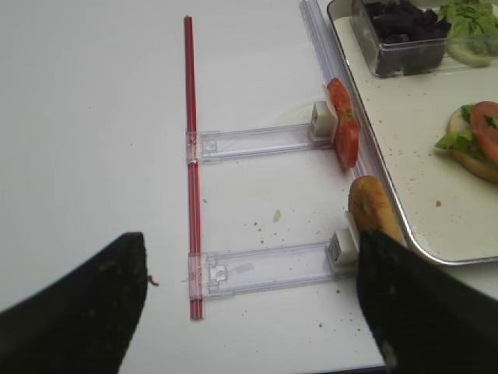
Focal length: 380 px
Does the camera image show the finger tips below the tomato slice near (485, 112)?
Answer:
yes
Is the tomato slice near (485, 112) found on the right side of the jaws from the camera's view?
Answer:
yes
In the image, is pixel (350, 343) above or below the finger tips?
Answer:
below
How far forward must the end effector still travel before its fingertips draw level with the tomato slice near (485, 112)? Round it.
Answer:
roughly 27 centimetres
